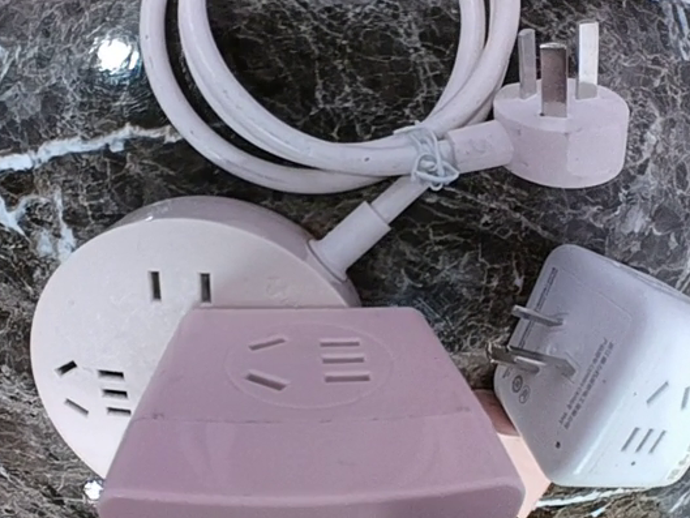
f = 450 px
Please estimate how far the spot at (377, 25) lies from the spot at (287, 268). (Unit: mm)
Close to 72 mm.

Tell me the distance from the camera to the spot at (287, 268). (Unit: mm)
Its depth is about 102 mm.

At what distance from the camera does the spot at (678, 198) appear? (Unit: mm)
136 mm from the camera.

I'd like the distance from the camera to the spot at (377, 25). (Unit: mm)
113 mm or so.

